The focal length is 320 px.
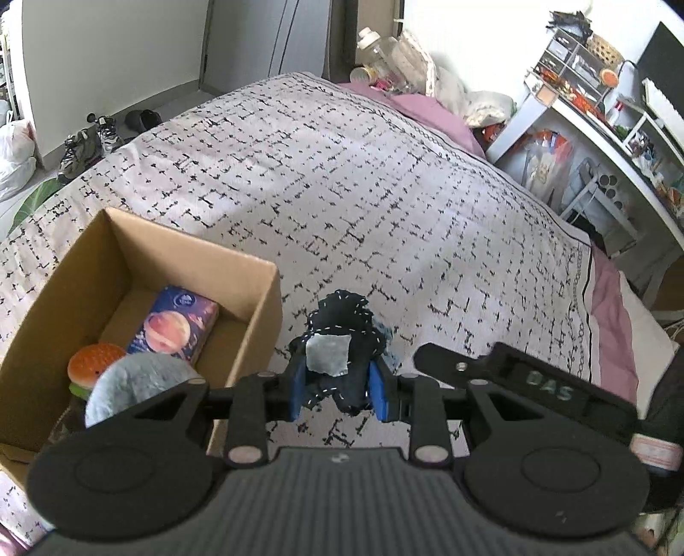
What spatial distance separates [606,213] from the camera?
2.728 ft

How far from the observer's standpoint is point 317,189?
39.2 cm

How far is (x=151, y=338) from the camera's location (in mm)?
210

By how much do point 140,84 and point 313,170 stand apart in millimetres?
1287

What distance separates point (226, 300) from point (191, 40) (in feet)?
5.192

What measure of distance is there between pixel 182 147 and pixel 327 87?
14.49 inches

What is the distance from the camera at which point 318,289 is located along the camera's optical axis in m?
0.302

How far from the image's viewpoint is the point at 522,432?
0.200 ft

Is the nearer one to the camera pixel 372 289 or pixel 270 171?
pixel 372 289

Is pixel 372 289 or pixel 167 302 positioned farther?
pixel 372 289

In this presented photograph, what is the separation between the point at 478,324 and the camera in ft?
1.068

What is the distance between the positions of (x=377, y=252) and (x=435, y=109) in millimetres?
525

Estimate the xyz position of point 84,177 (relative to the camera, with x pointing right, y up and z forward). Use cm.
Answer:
(-32.9, 13.9, 29.5)

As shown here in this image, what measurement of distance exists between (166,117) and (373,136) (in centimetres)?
117.2

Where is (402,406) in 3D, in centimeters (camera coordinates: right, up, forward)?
(2.1, -4.0, 9.8)

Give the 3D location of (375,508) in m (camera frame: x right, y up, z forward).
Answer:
(0.006, -0.039, 0.045)

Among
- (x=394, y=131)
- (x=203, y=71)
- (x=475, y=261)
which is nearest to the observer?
(x=475, y=261)

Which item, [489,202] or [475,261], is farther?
[489,202]

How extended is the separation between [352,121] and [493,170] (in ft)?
0.964

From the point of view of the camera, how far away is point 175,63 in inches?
43.39

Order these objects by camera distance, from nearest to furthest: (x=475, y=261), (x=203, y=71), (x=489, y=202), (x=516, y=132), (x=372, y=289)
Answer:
(x=372, y=289) → (x=475, y=261) → (x=489, y=202) → (x=516, y=132) → (x=203, y=71)

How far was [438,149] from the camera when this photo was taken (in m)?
0.545

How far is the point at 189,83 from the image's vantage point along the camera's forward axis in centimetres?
125.9
